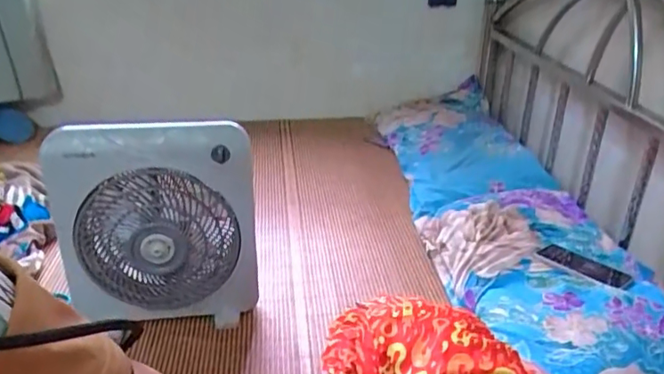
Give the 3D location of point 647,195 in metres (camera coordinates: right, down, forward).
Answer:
(0.624, 0.017, 1.063)

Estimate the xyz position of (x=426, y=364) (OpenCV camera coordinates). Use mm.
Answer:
(116, 217, 657)

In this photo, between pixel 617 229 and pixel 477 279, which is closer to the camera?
pixel 477 279

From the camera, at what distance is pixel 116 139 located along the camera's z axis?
2.750 ft

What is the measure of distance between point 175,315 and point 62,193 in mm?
290

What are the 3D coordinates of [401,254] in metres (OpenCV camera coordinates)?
(0.161, 0.154, 1.236)

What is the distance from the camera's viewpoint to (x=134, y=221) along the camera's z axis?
88.0 centimetres

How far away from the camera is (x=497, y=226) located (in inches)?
45.75

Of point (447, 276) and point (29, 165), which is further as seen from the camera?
point (29, 165)

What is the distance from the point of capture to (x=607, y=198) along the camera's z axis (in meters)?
1.24

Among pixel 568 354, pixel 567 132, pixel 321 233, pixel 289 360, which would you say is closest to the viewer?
pixel 568 354

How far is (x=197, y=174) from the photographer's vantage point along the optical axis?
87.5 centimetres

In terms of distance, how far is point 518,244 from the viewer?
1108 mm

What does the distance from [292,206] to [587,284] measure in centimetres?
70.1

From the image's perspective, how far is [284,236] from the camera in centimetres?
129.3

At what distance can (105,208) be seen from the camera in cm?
87.3

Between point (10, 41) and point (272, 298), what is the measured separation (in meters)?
1.21

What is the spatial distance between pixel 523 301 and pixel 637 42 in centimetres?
65.4

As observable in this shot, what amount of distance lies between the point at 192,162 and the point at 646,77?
0.99 metres

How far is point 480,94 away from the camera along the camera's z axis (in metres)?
1.94

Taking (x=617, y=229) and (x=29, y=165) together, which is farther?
(x=29, y=165)

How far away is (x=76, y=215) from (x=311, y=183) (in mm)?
689

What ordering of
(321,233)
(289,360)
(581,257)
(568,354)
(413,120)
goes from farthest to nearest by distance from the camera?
(413,120) > (321,233) > (581,257) > (289,360) > (568,354)
